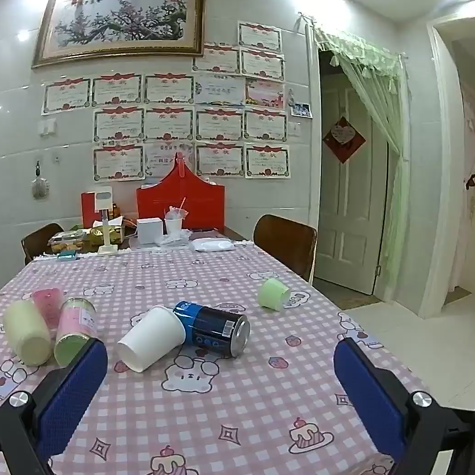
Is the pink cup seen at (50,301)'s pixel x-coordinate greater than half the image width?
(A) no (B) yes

A

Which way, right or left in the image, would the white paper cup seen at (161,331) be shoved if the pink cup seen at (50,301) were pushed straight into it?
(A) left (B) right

B

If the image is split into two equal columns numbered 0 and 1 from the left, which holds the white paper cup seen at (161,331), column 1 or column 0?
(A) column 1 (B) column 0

B

